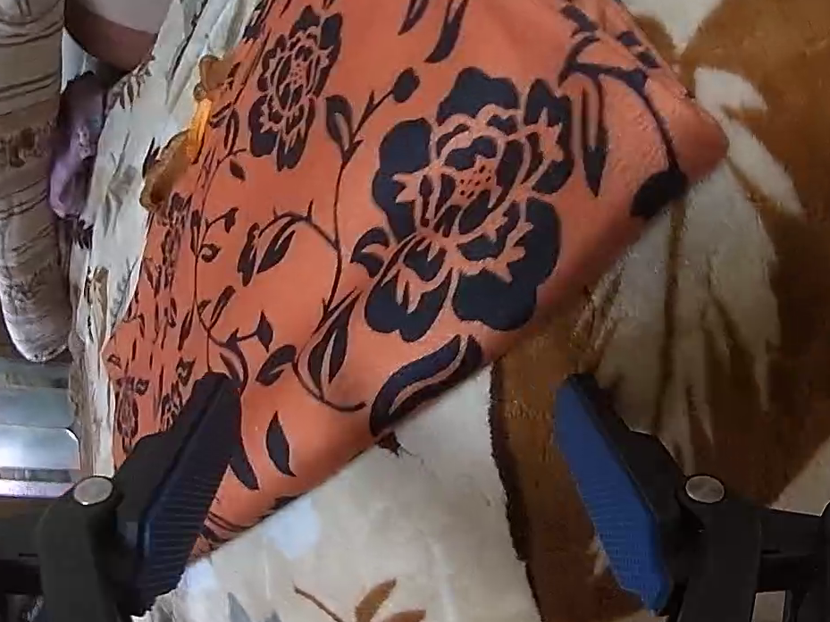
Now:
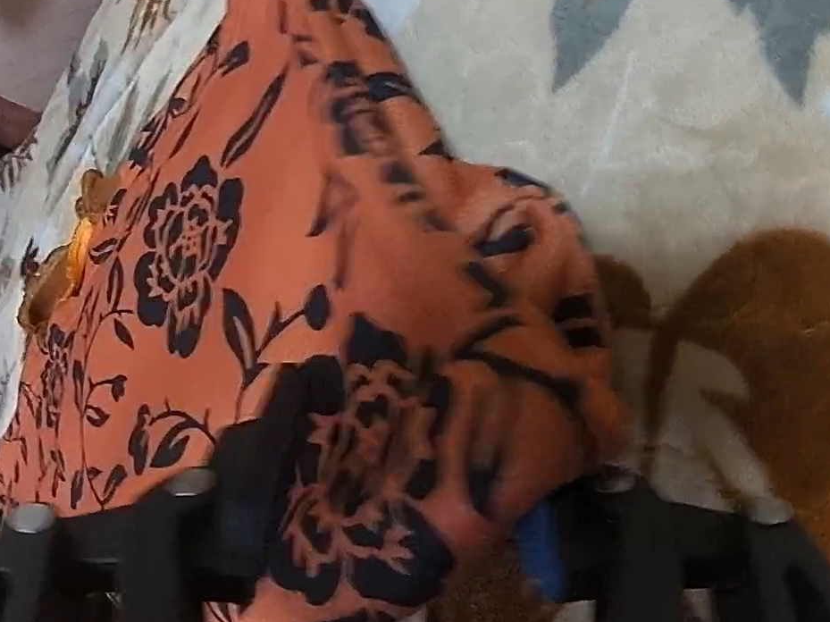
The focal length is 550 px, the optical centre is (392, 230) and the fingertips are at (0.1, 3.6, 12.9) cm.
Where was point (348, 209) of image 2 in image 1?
out of view
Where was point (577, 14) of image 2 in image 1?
out of view
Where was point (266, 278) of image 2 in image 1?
[364, 76]
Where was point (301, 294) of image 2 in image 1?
[392, 79]
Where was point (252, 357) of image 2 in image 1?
[349, 139]
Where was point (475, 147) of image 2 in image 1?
out of view
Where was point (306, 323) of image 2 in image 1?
[394, 99]
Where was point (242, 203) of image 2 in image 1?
[342, 29]
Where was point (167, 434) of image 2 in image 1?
[274, 237]
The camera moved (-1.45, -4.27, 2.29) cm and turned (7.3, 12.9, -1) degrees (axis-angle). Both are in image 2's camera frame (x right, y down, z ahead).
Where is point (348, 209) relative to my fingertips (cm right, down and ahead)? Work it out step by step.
Same point in image 1: out of view, so can't triangulate
Depth ~ 13.6 cm
Right of the camera = (x - centre x) * depth / focal length = (348 - 392) * 13.6 / 550 = -1.1 cm
Down from the camera = (y - centre y) * depth / focal length = (209 - 230) * 13.6 / 550 = -0.5 cm
Offset = (right, down, depth) - fingertips = (-1.1, -0.5, 13.6) - (0.1, 3.6, 12.9) = (-1.2, -4.1, 0.7) cm
Between the fingers? no
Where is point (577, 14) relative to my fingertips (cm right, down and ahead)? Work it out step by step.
Same point in image 1: out of view, so can't triangulate
Depth ~ 13.2 cm
Right of the camera ~ 4.9 cm
Down from the camera ~ -5.7 cm
Offset = (right, down, depth) - fingertips = (4.9, -5.7, 13.2) - (0.1, 3.6, 12.9) = (4.8, -9.3, 0.3) cm
Between the fingers? no
